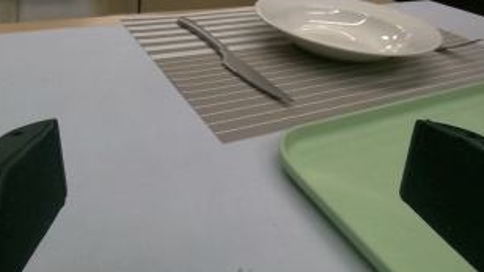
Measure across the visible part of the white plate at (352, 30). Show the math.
Actual span ≈ 19.3 cm
Edges: (258, 13), (438, 46)
Apparent span = √((438 - 258)² + (46 - 13)²) = 183 px
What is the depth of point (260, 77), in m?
0.338
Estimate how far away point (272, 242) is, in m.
0.183
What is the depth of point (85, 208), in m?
0.195
